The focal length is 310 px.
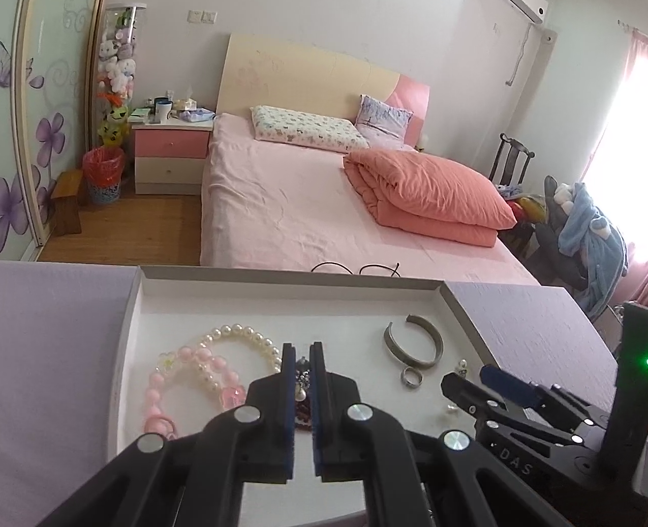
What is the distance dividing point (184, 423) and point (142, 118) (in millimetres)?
1806

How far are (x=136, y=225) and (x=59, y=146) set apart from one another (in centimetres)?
67.7

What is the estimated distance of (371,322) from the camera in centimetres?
30.7

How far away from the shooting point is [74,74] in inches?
42.08

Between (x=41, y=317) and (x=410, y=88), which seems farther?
(x=410, y=88)

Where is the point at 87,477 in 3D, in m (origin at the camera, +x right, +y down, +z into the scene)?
(-0.147, 0.135, 0.118)

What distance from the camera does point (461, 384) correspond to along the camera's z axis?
183 millimetres

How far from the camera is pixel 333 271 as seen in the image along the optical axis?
0.87m

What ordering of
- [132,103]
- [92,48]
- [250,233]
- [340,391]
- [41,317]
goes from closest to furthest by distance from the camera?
[340,391], [41,317], [250,233], [92,48], [132,103]

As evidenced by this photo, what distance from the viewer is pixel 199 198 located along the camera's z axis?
174.6 centimetres

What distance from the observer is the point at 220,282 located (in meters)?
0.27

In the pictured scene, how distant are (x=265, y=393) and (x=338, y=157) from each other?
65.85 inches

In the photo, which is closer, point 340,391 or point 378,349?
point 340,391

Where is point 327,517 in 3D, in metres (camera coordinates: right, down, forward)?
(0.005, 0.163, 0.152)

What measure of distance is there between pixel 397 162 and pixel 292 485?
1195mm

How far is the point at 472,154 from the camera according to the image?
8.575 ft

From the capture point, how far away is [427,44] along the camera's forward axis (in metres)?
1.83

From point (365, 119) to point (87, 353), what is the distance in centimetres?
210.5

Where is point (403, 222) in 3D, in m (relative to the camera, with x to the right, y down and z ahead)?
(0.304, -0.158, 1.166)

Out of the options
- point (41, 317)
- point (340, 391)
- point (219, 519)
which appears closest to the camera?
point (219, 519)

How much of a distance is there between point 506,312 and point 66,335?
0.54 m

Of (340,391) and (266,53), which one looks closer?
(340,391)

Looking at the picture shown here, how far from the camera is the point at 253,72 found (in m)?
1.63
